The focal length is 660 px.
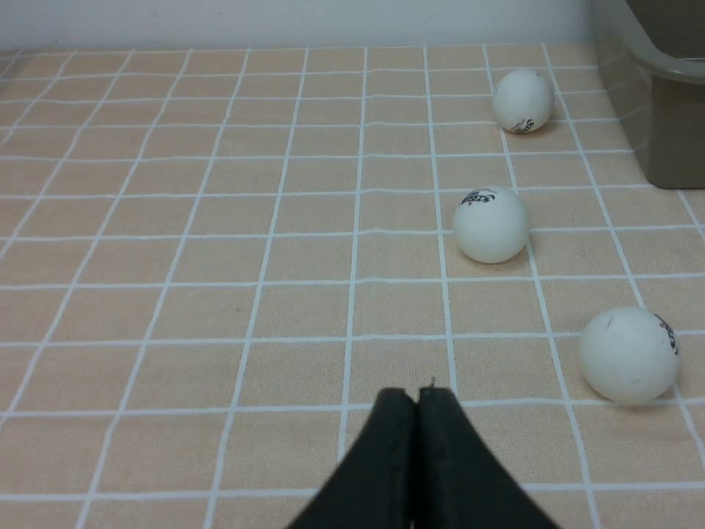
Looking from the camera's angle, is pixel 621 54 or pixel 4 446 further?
pixel 621 54

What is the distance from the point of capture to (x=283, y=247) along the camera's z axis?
0.364m

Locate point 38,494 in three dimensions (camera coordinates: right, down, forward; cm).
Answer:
(-11.9, 8.8, 26.3)

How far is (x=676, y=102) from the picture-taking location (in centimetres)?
33.2

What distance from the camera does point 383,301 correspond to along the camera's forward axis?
329 mm

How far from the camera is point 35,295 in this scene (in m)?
0.347

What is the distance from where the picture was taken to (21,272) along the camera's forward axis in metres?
0.361

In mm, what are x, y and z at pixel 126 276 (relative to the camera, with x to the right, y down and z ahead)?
(-116, 6, 354)

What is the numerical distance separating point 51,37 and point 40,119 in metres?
0.130

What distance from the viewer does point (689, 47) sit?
19.49 inches

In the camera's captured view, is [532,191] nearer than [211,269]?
No

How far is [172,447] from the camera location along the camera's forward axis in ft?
0.900

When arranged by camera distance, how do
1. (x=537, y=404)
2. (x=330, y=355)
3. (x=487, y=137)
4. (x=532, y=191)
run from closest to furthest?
(x=537, y=404), (x=330, y=355), (x=532, y=191), (x=487, y=137)

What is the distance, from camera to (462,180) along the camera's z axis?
0.404 m

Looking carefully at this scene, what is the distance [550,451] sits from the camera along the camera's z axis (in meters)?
0.259

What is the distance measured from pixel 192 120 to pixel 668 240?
0.320 metres

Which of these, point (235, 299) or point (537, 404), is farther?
point (235, 299)

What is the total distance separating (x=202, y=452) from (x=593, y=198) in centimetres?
25.7

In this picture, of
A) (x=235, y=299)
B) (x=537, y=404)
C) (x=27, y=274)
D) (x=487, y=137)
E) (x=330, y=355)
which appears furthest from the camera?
(x=487, y=137)

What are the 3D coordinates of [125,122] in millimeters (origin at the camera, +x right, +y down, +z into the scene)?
(-156, -98, 475)

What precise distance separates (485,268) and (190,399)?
158mm

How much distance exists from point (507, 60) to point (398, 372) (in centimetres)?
32.4

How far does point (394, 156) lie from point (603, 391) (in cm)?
21.4
